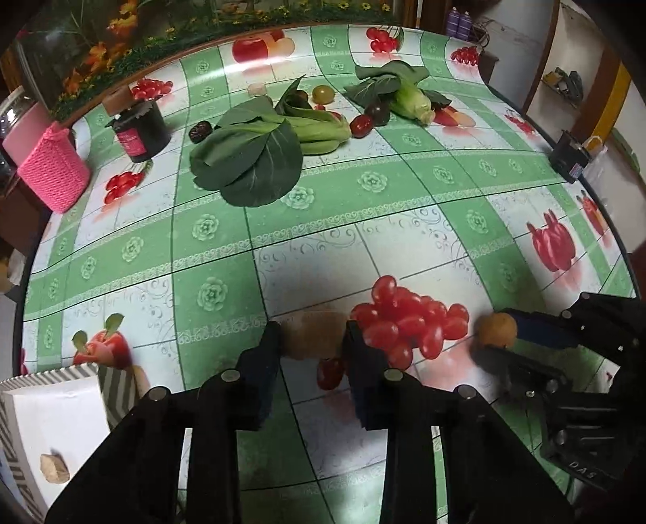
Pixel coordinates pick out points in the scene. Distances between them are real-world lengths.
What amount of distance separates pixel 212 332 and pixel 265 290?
40mm

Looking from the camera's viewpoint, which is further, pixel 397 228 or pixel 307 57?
pixel 307 57

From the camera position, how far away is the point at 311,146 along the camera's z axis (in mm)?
182

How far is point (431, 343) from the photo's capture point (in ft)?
0.400

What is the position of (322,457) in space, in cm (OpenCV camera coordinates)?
(0.6, 9.8, 9.8)

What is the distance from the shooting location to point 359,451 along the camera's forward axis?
0.322ft

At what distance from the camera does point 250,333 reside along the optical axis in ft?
0.425

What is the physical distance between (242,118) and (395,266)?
16.5 cm

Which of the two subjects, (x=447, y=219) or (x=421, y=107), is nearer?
(x=447, y=219)

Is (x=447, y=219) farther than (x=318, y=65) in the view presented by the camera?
No

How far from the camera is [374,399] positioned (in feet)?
0.230

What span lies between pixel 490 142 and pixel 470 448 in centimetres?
31.2

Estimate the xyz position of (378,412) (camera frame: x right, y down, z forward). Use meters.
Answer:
(0.021, 0.047, 0.066)

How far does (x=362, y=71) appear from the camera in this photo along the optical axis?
222mm

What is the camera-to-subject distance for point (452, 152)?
0.651ft

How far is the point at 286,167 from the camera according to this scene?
0.171 meters

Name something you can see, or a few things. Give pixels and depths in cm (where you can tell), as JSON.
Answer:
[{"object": "blurred tan round fruit", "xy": [311, 336], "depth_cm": 10.8}, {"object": "striped paper box", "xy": [53, 419]}, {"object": "bok choy", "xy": [411, 102], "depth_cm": 20.0}, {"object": "tabletop", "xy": [403, 193], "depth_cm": 17.1}]

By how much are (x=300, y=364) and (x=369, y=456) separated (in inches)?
2.48
